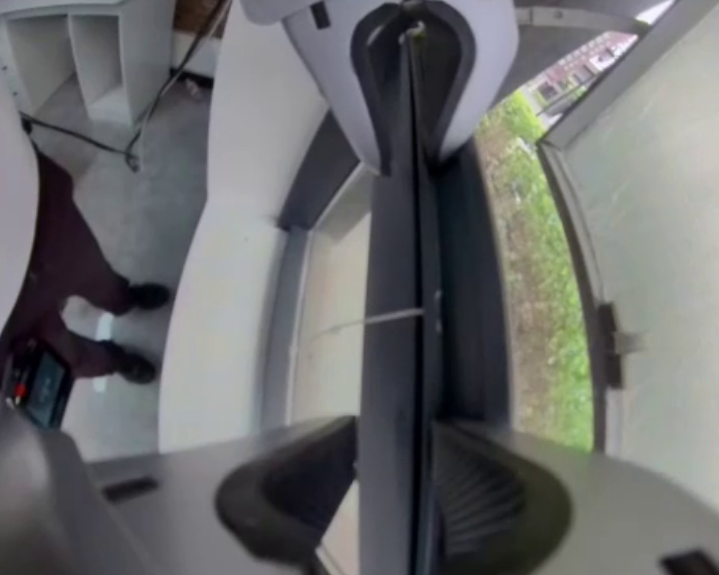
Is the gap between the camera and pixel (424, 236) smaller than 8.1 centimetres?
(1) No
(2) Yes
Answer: 1
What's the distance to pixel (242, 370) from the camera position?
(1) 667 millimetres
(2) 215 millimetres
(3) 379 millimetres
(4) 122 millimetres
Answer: 1
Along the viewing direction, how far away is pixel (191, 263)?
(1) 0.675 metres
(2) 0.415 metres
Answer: 1
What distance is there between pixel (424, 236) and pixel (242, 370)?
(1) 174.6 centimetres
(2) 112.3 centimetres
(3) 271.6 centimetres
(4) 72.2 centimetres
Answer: 4
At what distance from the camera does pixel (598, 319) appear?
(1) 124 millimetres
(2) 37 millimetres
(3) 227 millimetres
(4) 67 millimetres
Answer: 3
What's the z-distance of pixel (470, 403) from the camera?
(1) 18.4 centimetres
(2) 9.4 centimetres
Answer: 2
